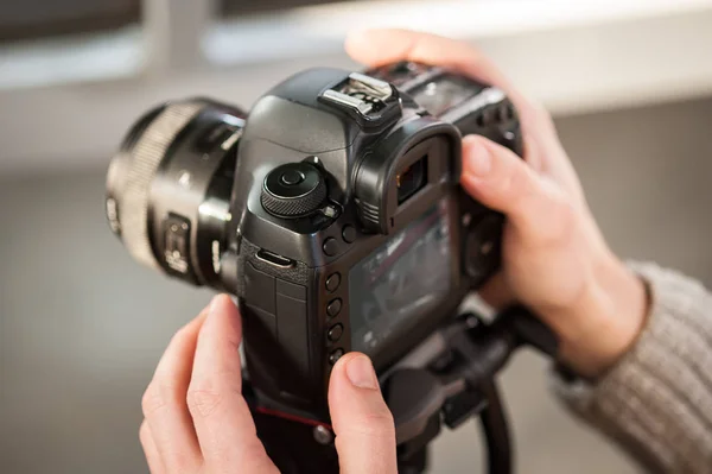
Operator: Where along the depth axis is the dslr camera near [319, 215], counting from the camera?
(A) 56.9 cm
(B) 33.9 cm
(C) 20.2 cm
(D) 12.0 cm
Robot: (A)
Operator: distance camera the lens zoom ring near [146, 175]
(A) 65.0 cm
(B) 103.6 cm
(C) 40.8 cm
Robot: (A)
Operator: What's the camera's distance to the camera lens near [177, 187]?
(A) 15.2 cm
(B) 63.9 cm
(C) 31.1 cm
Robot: (B)
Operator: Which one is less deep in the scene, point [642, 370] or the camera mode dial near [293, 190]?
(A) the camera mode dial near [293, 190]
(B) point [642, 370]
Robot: (A)
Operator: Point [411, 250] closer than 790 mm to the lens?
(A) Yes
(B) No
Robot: (A)
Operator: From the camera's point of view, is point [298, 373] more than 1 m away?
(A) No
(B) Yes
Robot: (A)
